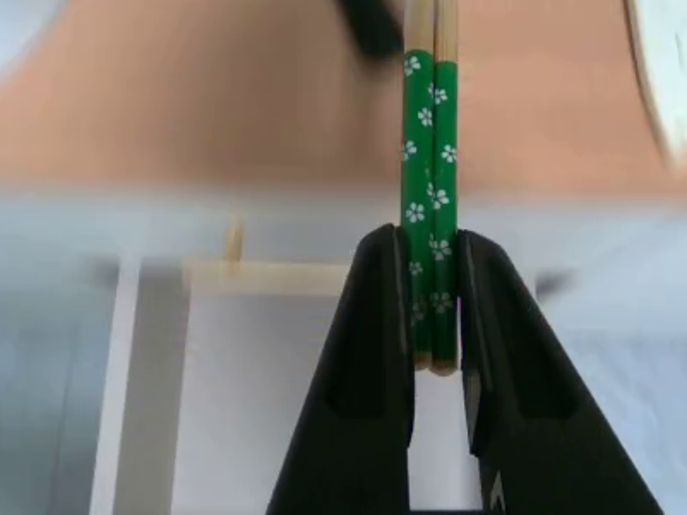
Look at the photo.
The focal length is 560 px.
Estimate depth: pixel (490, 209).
about 225 millimeters
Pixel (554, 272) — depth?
about 402 millimeters
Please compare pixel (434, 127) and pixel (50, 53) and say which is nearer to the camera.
pixel (434, 127)
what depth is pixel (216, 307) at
about 578 millimeters
